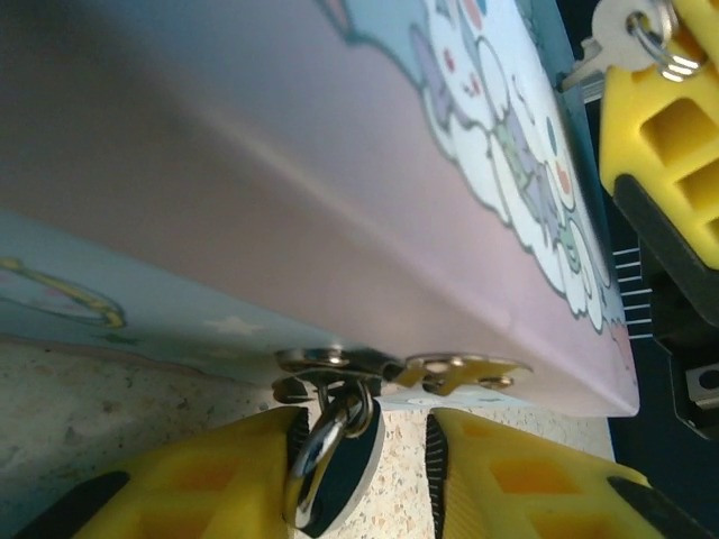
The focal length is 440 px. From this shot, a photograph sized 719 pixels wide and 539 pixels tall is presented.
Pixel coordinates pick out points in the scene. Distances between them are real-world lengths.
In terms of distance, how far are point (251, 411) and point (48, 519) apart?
5.2cm

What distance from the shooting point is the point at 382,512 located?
13.5 cm

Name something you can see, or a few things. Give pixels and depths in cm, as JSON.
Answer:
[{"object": "metal hasp", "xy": [337, 361], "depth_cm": 6.3}, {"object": "key", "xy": [611, 28], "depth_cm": 7.9}, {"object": "padlock", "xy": [343, 490], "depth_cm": 9.4}]

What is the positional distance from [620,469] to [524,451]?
1.4 cm

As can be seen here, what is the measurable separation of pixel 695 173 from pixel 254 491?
97 mm

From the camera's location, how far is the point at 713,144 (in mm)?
77

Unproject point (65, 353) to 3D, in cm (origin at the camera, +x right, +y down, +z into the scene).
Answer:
(-5.0, 1.4, 7.4)

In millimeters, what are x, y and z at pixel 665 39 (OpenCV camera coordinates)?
(52, -39, 74)

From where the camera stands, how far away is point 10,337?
0.068 m

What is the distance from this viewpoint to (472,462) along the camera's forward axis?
0.067m

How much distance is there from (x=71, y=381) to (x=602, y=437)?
50.0 centimetres

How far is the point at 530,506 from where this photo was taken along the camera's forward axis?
56mm

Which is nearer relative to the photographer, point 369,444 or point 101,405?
point 101,405

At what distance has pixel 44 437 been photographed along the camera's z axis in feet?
0.231

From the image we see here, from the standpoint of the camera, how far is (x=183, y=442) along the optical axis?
0.072 metres

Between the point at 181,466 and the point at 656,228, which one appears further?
the point at 656,228

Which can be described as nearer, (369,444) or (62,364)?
(62,364)

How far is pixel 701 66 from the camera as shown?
2.89 inches
